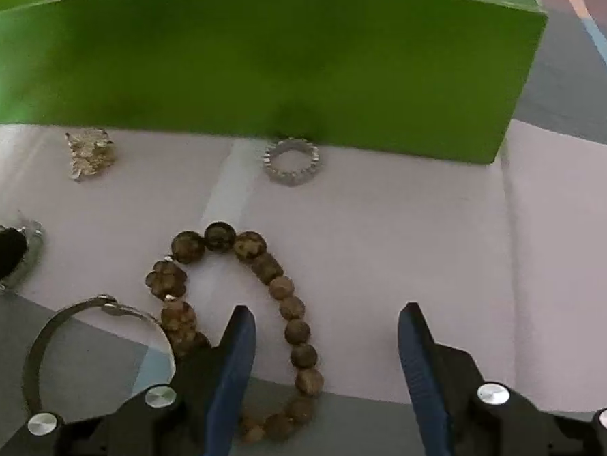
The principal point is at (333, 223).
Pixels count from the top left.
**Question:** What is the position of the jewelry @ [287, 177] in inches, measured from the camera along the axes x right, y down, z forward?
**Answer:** [-0.6, -0.5, 6.4]

